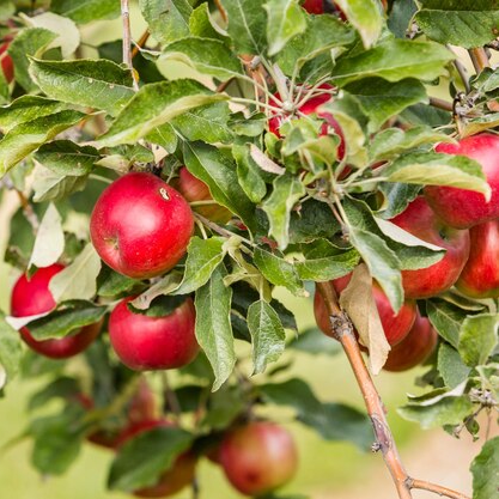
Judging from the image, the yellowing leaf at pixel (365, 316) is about 2.9 inches long.
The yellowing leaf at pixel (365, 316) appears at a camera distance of 41.2 inches.
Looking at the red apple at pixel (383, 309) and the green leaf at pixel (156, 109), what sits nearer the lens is the green leaf.
